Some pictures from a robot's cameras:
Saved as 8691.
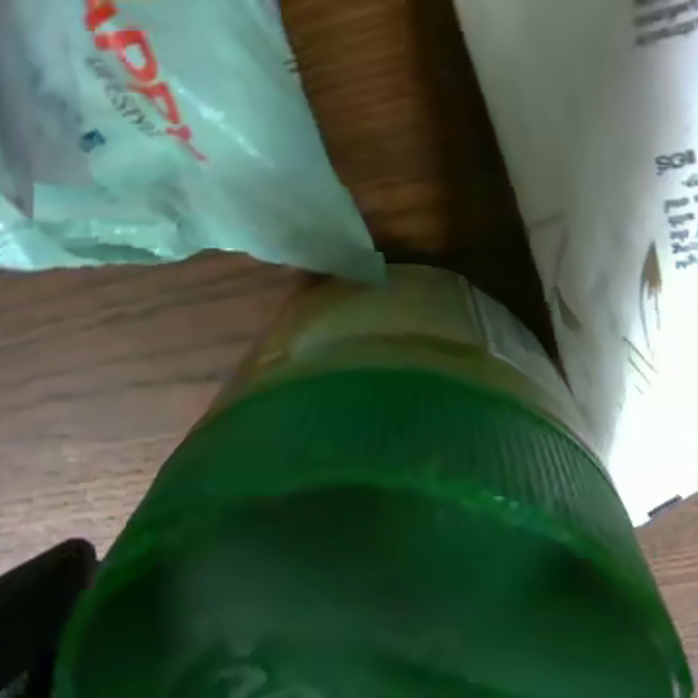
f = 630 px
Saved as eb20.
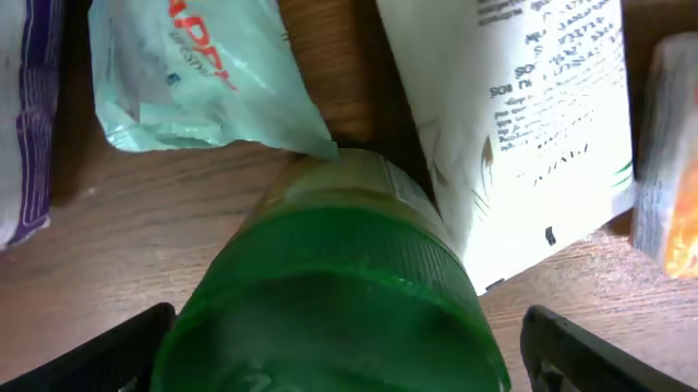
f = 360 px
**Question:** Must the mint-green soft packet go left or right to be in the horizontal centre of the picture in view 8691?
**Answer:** right

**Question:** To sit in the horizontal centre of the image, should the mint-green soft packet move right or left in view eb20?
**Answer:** right

